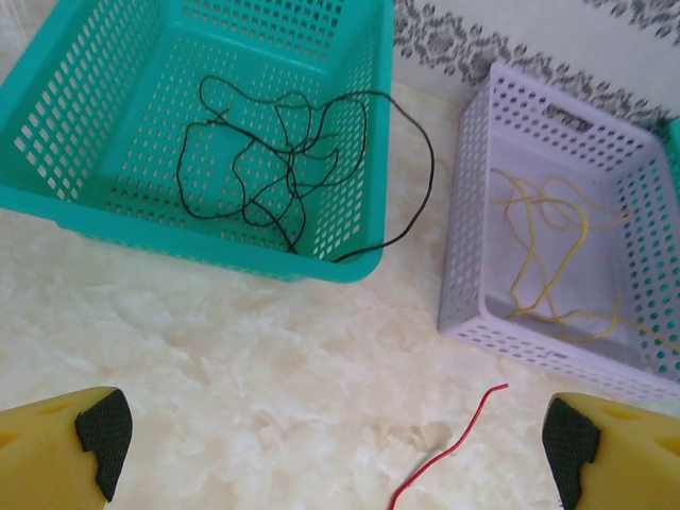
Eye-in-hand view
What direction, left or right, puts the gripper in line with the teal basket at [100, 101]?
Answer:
left
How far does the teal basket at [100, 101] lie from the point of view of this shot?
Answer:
35.4 cm
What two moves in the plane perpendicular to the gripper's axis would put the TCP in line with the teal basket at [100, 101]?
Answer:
20.2 cm left, 3.7 cm up
